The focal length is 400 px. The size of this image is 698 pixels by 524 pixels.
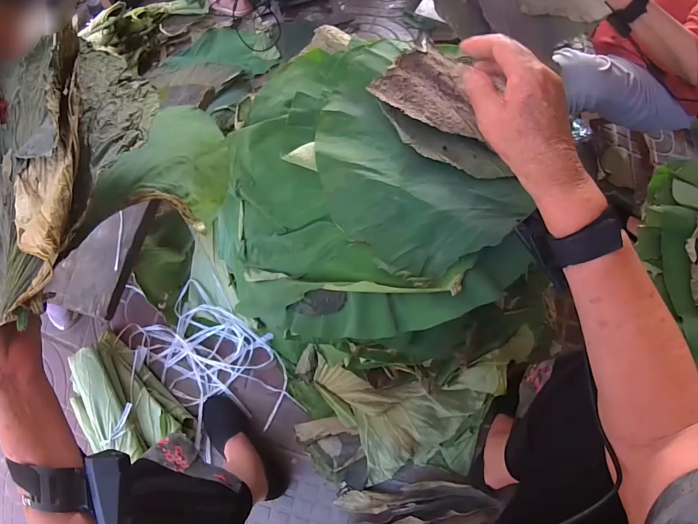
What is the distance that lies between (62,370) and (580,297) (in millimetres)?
1098

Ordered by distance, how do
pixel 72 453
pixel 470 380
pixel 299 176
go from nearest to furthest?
1. pixel 72 453
2. pixel 299 176
3. pixel 470 380

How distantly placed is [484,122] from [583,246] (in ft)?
0.37

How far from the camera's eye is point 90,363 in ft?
2.29

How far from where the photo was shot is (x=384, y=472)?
27.54 inches

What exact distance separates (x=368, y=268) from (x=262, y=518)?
0.61m

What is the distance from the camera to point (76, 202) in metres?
0.24

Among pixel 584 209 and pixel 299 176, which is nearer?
pixel 584 209

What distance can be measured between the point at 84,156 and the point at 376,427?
2.185 feet

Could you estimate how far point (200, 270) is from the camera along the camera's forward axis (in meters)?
0.82

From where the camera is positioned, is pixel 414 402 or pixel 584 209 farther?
pixel 414 402

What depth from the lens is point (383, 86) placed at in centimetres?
50.7

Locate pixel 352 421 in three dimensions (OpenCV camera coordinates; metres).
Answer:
(0.009, 0.303, 0.728)

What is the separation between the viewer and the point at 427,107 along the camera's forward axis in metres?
0.50

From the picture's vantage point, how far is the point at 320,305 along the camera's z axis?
481 millimetres

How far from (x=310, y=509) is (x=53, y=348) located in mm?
780

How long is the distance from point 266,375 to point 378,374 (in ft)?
0.77

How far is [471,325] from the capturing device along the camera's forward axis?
64.9 cm

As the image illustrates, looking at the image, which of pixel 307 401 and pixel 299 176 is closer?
pixel 299 176

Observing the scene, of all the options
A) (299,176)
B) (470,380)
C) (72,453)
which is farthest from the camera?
(470,380)

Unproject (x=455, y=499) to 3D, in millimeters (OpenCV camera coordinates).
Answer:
(217, 456, 671)

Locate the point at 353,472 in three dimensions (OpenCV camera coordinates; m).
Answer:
(0.012, 0.403, 0.704)

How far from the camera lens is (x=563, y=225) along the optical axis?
25.3cm
